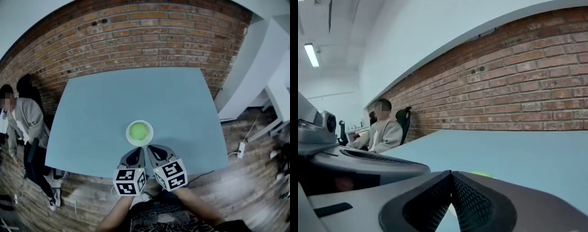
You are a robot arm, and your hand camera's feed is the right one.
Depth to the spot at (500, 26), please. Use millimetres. roughly 538 mm
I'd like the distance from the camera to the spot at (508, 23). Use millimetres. roughly 497 mm
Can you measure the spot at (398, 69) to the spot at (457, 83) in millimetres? roughly 800 mm
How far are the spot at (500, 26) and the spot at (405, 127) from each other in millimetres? roughly 1163 mm
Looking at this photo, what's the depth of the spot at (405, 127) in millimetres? roughly 1122 mm
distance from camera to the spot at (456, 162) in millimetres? roughly 450 mm
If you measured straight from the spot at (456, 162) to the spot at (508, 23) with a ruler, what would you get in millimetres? roughly 831 mm
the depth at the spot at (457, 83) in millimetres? roughly 867 mm
